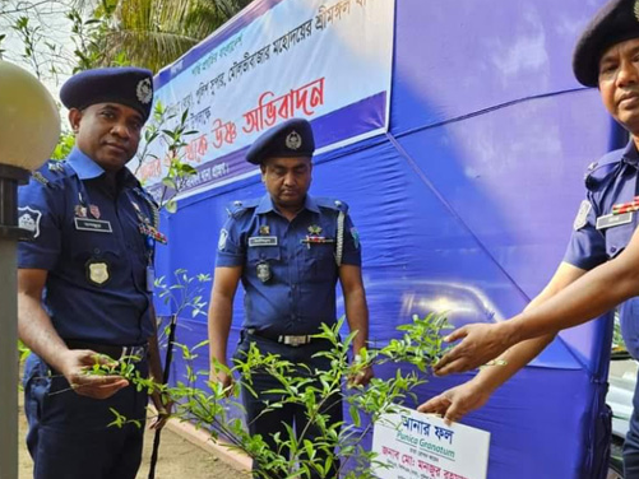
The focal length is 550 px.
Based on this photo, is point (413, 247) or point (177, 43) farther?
point (177, 43)

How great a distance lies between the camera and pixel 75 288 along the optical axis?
1.76 m

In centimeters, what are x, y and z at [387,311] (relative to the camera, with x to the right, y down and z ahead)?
(33, 35, 269)

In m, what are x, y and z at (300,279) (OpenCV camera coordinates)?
(-0.08, 0.17, 2.37)

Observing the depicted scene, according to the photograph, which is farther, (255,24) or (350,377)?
(255,24)

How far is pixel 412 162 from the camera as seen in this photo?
100 inches

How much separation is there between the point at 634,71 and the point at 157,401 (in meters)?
1.59

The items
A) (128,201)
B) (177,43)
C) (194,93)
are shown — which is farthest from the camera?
(177,43)

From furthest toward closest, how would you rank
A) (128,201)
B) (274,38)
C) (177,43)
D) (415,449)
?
(177,43)
(274,38)
(415,449)
(128,201)

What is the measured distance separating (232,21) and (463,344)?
3645 millimetres

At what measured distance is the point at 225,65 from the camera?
425 cm

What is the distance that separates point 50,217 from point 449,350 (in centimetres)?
122

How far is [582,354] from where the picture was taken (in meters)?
1.88

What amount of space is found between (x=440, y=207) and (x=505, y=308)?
1.78ft

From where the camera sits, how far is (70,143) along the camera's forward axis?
2542mm

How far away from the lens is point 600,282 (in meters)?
1.08

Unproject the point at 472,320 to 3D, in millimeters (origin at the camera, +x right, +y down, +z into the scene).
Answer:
(643, 340, 2270)

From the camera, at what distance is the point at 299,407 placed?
226cm

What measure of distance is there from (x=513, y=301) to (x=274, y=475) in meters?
1.16

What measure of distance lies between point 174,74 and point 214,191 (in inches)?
61.3

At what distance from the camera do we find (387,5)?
270 cm

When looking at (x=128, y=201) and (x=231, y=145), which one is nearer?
(x=128, y=201)

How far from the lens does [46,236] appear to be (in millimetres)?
1658
